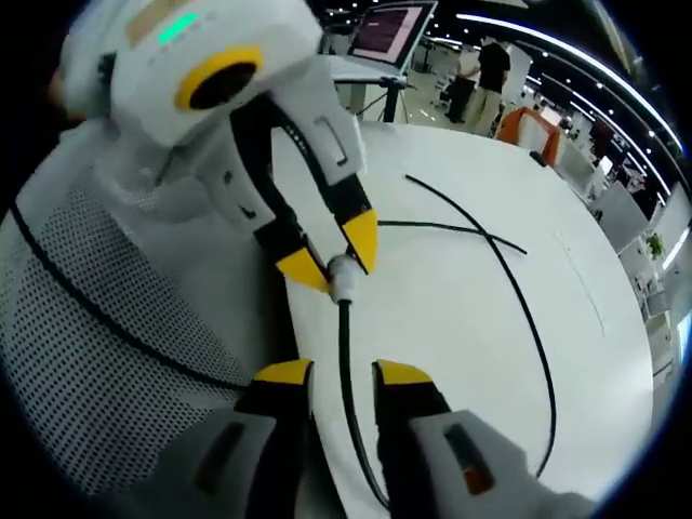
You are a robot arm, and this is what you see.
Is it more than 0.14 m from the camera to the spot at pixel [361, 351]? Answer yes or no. yes
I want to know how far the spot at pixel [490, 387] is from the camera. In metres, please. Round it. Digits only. 0.18
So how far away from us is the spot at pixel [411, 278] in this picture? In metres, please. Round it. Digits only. 0.26
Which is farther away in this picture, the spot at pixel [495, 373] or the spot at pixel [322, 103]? spot at pixel [495, 373]
